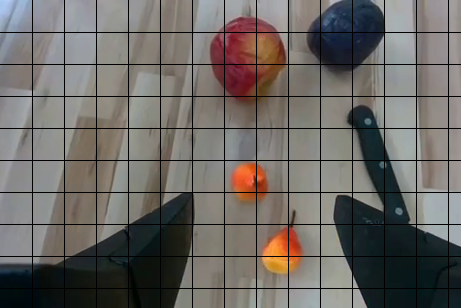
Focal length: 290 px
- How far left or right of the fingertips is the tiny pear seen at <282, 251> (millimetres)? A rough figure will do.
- right 21 millimeters
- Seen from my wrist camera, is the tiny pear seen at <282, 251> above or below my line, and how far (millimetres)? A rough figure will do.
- down 76 millimeters
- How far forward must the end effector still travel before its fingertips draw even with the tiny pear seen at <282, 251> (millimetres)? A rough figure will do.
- 76 millimeters
